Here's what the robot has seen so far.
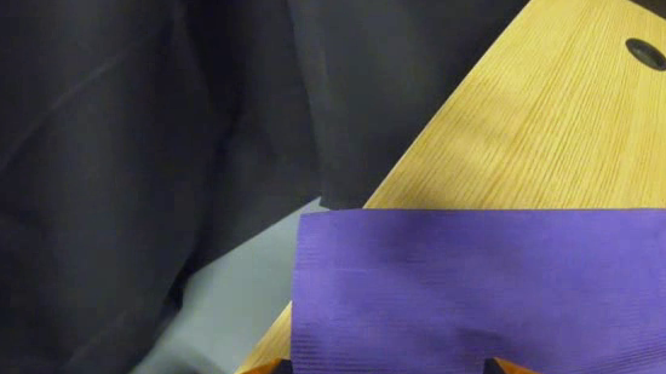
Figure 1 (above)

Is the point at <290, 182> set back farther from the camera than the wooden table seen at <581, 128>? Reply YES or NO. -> YES
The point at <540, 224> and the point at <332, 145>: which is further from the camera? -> the point at <332, 145>
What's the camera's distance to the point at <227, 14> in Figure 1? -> 54.1 centimeters
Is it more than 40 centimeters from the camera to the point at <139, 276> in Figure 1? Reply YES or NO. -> YES
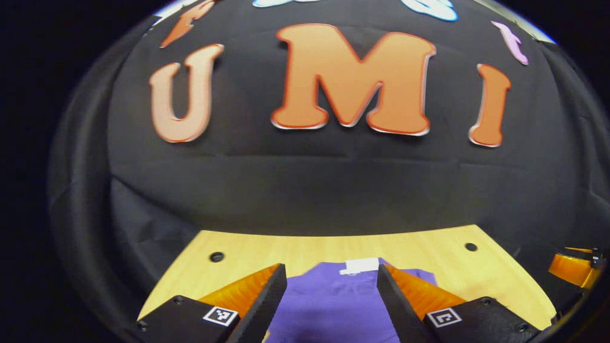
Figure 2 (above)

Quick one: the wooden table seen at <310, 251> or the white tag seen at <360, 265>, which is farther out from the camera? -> the wooden table
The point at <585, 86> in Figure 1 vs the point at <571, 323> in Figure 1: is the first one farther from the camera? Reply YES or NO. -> YES
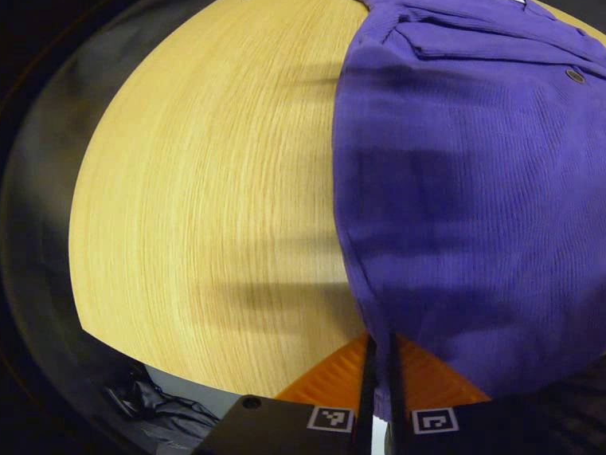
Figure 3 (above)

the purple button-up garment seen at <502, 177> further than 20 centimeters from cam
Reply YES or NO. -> NO
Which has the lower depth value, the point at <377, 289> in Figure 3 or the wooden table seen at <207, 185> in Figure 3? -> the point at <377, 289> in Figure 3
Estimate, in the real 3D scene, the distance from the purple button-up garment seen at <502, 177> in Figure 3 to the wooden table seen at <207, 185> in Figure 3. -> 19.2 centimeters
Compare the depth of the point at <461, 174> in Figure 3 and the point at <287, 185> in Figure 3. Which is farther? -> the point at <287, 185> in Figure 3
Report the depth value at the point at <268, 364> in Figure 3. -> 13.6 centimeters
